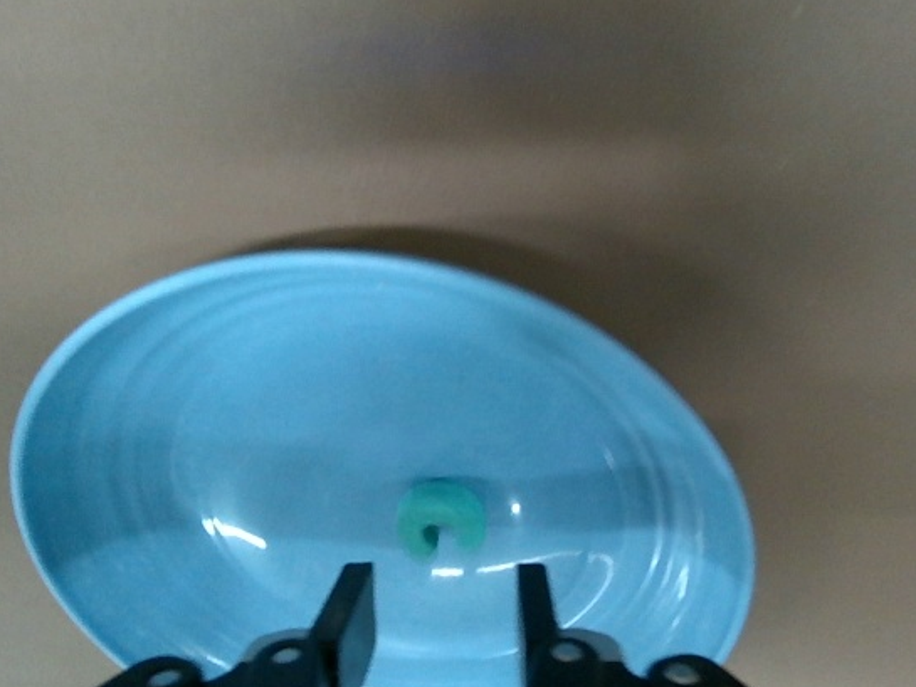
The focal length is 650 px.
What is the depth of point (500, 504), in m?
0.18
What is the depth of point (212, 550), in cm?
20.2
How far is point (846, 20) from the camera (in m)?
0.12
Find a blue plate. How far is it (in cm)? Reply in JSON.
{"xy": [177, 430], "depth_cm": 17.8}
